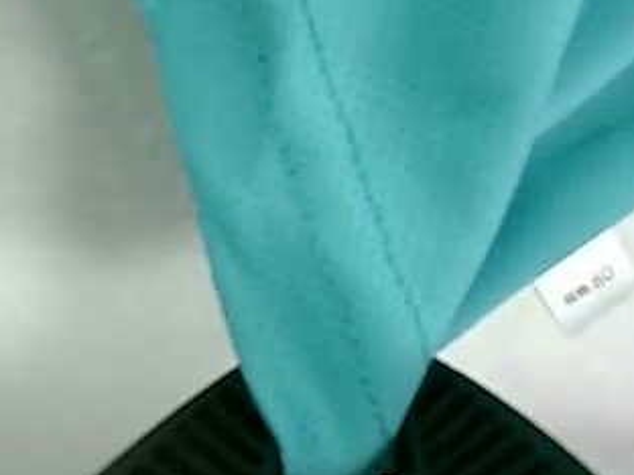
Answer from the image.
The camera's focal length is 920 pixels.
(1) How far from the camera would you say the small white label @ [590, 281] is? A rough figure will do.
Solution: 173 mm
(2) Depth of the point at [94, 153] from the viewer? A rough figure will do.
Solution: 140 mm
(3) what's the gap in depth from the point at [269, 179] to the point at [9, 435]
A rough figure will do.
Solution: 67 mm
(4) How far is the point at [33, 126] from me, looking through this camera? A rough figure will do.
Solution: 136 mm
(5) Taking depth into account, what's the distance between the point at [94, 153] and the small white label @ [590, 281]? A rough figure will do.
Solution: 94 mm
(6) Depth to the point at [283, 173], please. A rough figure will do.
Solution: 104 mm
